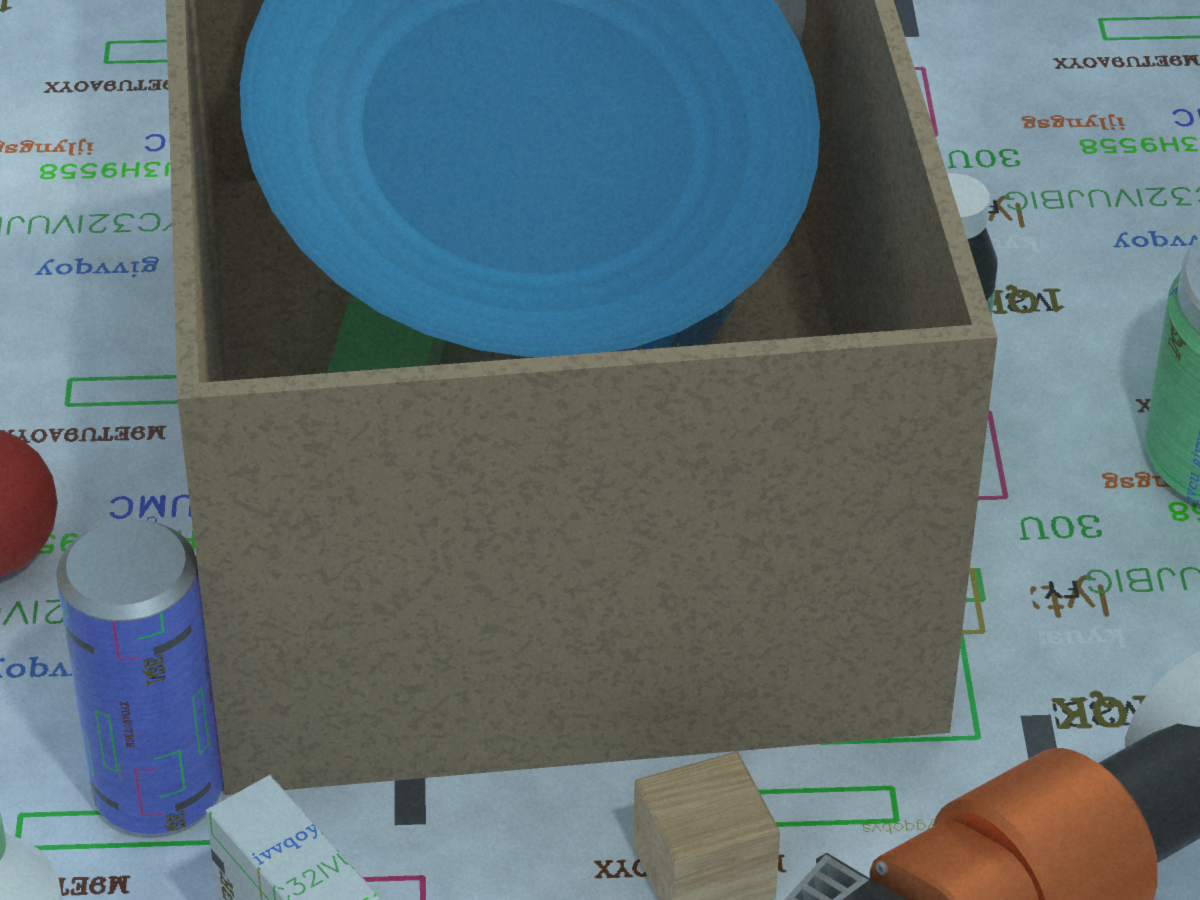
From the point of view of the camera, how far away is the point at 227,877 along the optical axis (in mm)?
1197

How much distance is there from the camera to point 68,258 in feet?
5.053

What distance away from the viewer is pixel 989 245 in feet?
4.597

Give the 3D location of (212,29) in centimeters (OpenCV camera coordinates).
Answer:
(-18.4, -20.0, 151.3)

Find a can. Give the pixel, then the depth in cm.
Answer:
(141, 675), 121.2 cm

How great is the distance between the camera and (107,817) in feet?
4.200

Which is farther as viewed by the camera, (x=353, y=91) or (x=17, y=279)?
(x=17, y=279)

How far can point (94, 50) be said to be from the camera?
1661mm

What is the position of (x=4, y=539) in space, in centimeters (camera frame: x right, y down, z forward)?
(-25.2, 3.8, 135.0)

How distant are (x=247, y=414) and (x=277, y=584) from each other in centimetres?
9.0

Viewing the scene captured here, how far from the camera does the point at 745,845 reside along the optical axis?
1228 mm

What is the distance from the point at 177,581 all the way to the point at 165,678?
0.043 metres

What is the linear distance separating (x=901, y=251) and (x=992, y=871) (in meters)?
0.317

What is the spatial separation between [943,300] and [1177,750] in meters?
0.200

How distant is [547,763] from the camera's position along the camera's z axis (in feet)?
4.288

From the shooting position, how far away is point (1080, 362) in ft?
4.884

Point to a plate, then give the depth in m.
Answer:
[533, 159], 1.317 m

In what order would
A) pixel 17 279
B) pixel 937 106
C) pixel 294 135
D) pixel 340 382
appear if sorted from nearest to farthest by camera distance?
1. pixel 340 382
2. pixel 294 135
3. pixel 17 279
4. pixel 937 106

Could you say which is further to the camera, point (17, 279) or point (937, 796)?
point (17, 279)
